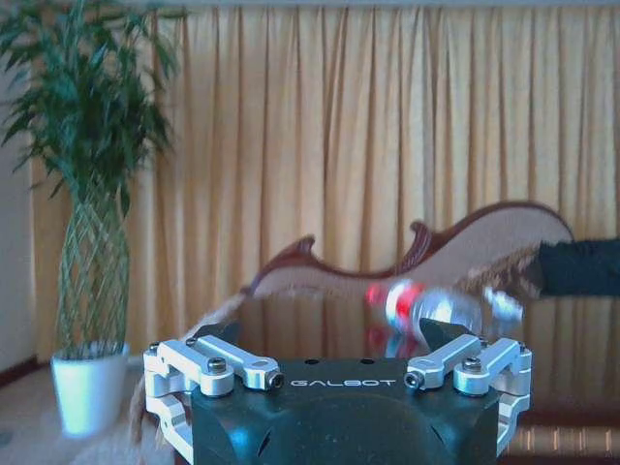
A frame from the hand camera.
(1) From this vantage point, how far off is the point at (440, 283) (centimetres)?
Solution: Around 180.4 cm
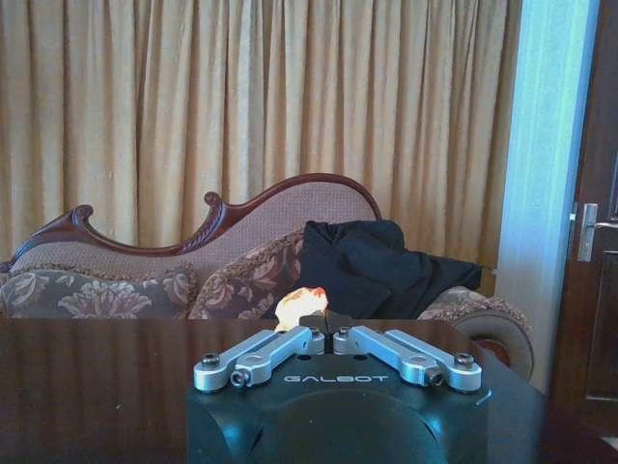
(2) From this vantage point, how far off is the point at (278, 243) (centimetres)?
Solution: Around 150.2 cm
